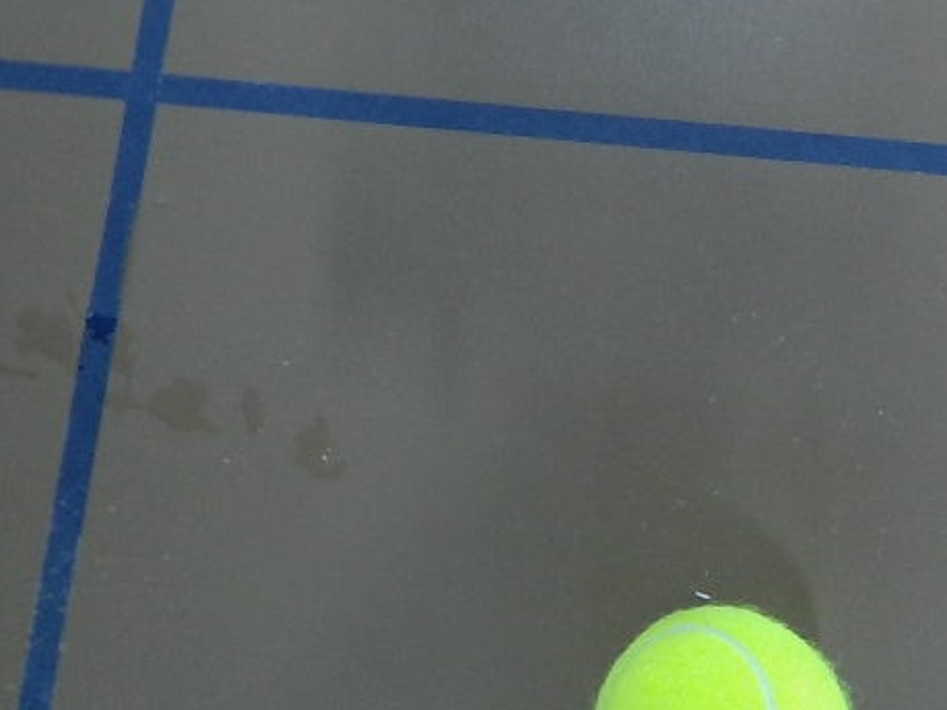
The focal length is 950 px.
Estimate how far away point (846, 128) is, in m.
0.31
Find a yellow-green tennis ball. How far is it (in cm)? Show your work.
Location: (719, 673)
Endpoints: (607, 674), (834, 674)
Apparent size = 834 − 607 = 227 px
Real size ≈ 6.0 cm
Distance = focal length × real size ÷ apparent size = 950 × 6.0 ÷ 227 = 25.1 cm
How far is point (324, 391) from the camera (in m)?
0.30
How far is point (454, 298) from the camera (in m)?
0.31
